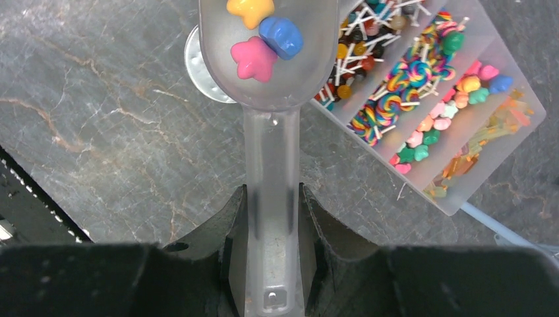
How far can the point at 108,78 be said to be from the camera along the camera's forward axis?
0.869ft

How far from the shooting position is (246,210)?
0.406 ft

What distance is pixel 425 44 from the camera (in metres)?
0.288

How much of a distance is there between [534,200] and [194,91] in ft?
1.966

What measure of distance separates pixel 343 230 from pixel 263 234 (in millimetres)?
56

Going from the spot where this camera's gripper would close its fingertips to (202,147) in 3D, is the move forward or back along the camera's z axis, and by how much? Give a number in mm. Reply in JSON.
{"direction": "forward", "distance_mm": 164}

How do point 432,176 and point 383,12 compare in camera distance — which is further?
point 432,176

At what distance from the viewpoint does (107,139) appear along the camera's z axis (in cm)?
28.5

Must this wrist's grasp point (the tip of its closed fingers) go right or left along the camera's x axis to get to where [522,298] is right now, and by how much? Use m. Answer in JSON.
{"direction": "right", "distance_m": 0.028}

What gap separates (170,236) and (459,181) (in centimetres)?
38.7

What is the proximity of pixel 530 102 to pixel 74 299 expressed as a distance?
0.456 meters

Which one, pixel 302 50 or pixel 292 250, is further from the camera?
pixel 292 250

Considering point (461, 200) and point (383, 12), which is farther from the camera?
point (461, 200)

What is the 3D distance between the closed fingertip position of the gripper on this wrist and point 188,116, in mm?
184

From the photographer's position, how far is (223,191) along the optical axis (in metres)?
0.340

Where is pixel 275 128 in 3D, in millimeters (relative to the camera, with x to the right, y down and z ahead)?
(-1, -14, 126)

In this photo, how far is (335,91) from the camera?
0.308 m

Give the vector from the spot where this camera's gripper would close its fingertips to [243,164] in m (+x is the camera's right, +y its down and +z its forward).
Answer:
(-0.039, -0.011, 0.183)

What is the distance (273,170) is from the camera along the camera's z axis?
0.130 metres

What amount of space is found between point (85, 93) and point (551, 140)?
64.7 centimetres

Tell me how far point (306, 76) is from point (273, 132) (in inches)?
1.09

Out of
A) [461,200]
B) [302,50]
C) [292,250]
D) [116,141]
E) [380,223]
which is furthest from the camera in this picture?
[380,223]

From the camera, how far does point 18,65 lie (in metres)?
0.244

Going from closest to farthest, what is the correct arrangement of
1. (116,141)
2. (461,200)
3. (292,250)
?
(292,250) < (116,141) < (461,200)

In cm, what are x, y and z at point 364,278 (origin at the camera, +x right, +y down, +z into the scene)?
(1.4, 1.9, 4.5)

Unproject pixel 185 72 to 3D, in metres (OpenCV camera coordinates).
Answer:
(-0.091, -0.085, 0.280)

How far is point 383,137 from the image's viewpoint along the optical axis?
33.6 centimetres
